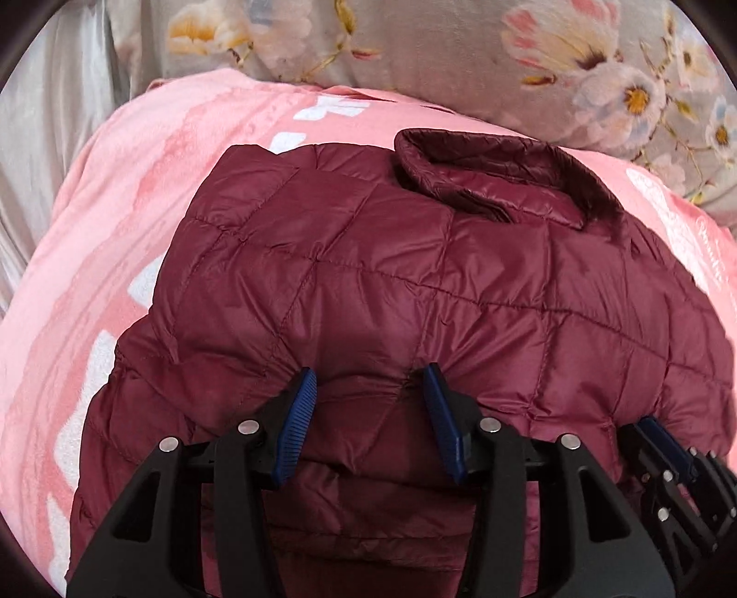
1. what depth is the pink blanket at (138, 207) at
235 millimeters
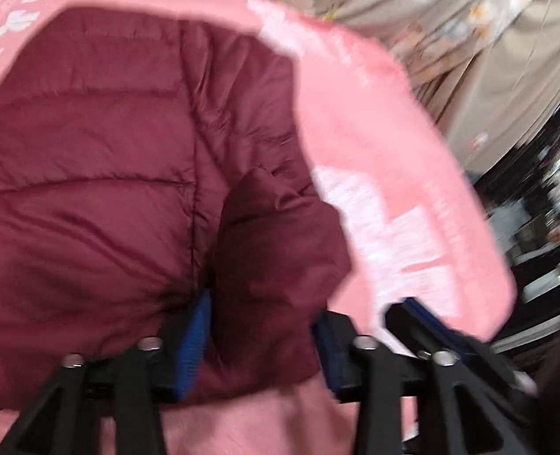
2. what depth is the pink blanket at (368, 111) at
497 millimeters
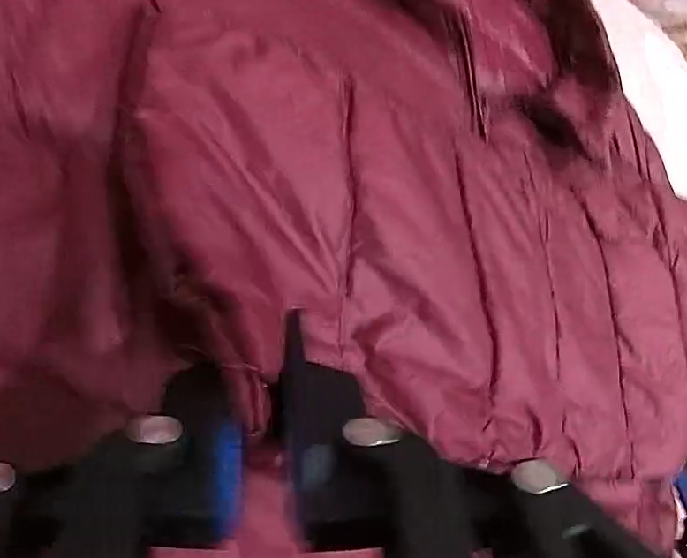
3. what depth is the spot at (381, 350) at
173 millimeters
